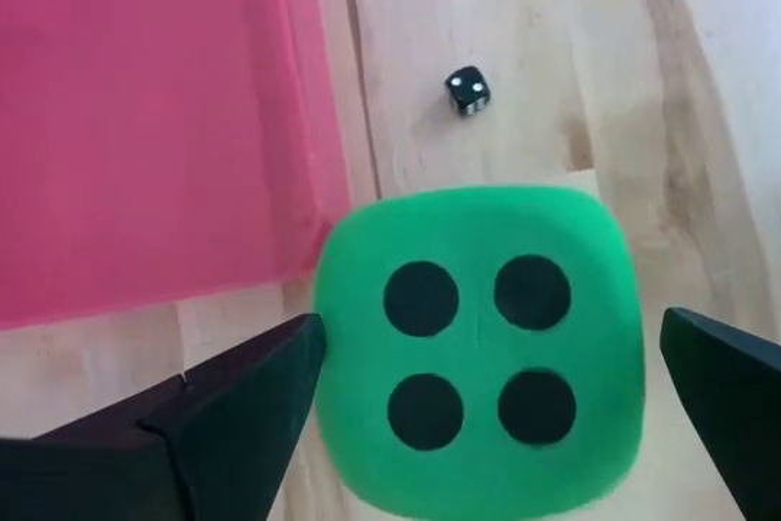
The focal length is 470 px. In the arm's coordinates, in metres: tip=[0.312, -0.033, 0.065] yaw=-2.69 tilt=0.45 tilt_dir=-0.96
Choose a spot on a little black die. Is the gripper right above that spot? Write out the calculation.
Little black die: pixel (466, 89)
Going straight down, the gripper lands at: (503, 339)
Gap right in the image ≈ -0.013 m
Gap up in the image ≈ 0.088 m
Image right, in the arm's axes = (cos(yaw), sin(yaw)) = (cos(-2.69), sin(-2.69)) = (-0.900, -0.436)
Image up, in the arm's axes = (-sin(yaw), cos(yaw)) = (0.436, -0.900)
Move = gap right · image right + gap up · image up = -0.013 · (-0.900, -0.436) + 0.088 · (0.436, -0.900) = (0.050, -0.074) m
Target = tip + move = (0.312, -0.033) + (0.050, -0.074) = (0.362, -0.107) m
Length of the move = √(0.050² + (-0.074)²) = 0.089 m
Lined up (within 0.02 m)? 0.089 ≥ 0.02, so no
